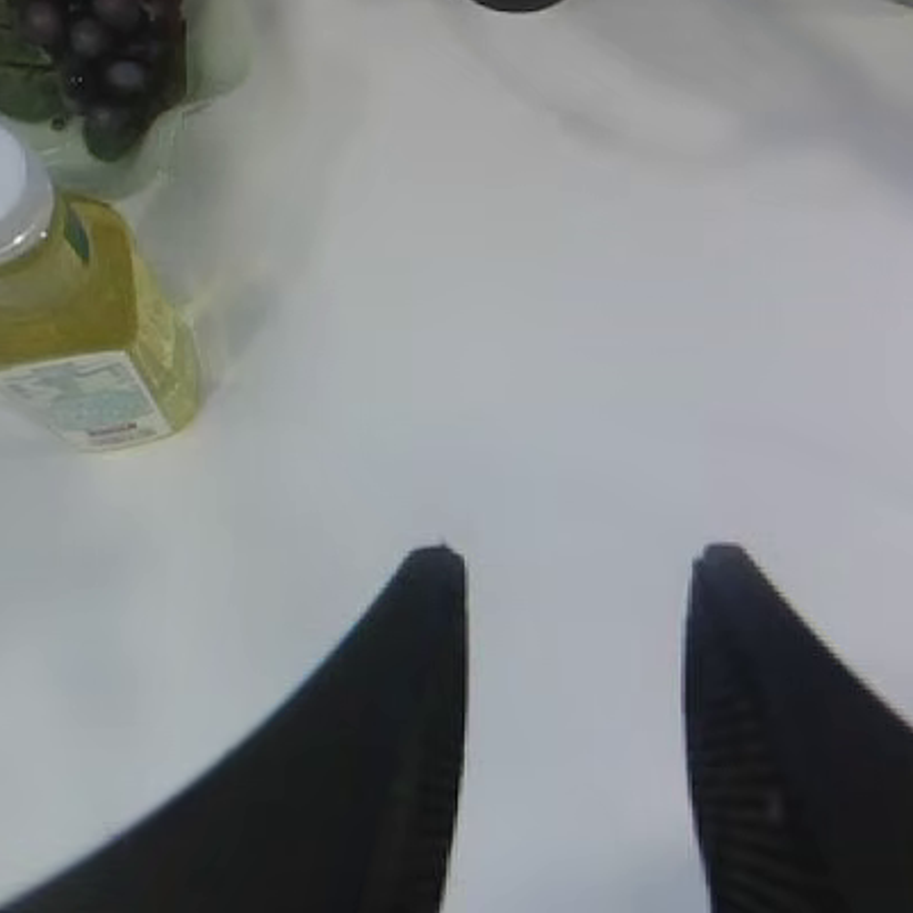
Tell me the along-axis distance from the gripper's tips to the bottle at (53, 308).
9.2 in

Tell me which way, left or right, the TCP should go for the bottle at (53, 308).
left

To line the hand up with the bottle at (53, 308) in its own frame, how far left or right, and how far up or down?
6.5 in left, then 2.0 in down

